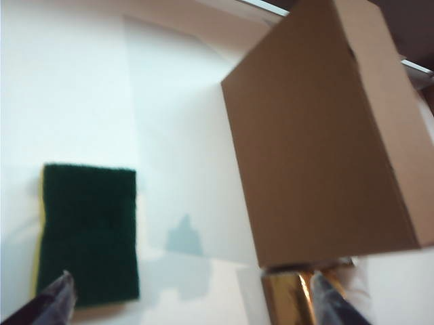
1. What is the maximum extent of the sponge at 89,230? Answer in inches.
4.1 inches
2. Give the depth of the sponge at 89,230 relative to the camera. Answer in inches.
9.2 inches
